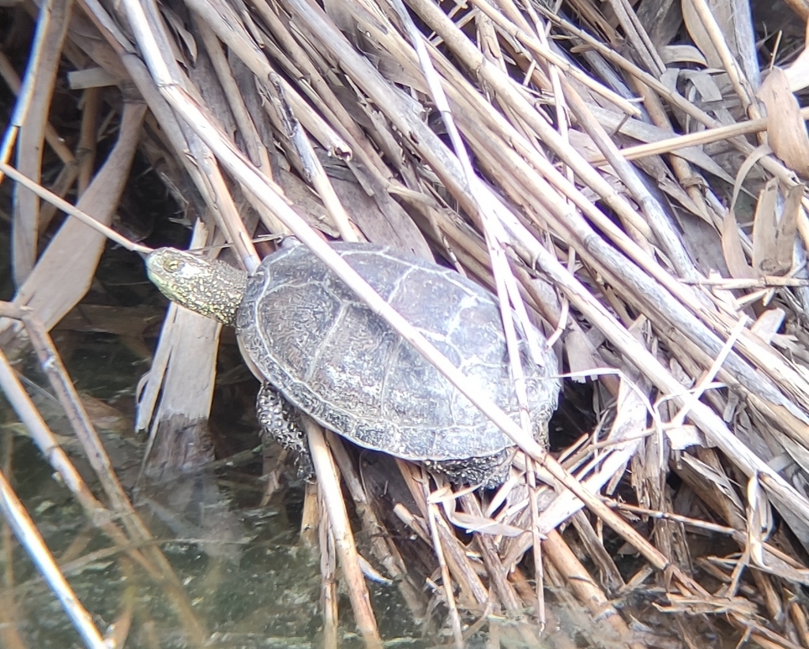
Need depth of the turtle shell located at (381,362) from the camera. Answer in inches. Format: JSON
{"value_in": 15.0}
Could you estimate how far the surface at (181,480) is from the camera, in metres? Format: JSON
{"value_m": 0.419}
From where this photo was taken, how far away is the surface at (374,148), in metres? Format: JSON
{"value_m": 0.443}
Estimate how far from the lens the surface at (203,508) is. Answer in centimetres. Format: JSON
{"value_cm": 40.7}
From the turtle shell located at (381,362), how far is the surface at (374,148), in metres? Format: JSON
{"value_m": 0.123}
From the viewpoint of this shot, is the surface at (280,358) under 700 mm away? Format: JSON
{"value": true}
